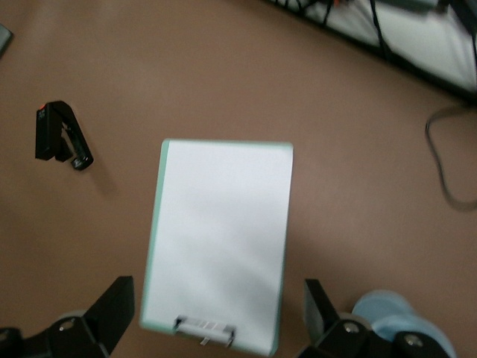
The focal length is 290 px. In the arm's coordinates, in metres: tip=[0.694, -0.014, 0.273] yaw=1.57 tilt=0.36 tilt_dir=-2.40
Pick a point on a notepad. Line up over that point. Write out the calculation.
Notepad: at (214, 271)
Going straight down, the gripper lands at: (277, 246)
Offset right in the image: about -0.099 m
Offset up in the image: about -0.040 m
Image right, in the arm's axes = (cos(yaw), sin(yaw)) = (cos(1.57), sin(1.57)) = (0.001, 1.000)
Image up, in the arm's axes = (-sin(yaw), cos(yaw)) = (-1.000, 0.001)
Move = offset right * image right + offset up * image up = -0.099 * (0.001, 1.000) + (-0.040) * (-1.000, 0.001) = (0.040, -0.099) m
New position = tip + move = (0.694, -0.014) + (0.040, -0.099) = (0.734, -0.113) m
Distance to move = sqrt(0.040^2 + (-0.099)^2) = 0.107 m
Lined up to begin with (within 0.02 m)? 0.107 >= 0.02, so no
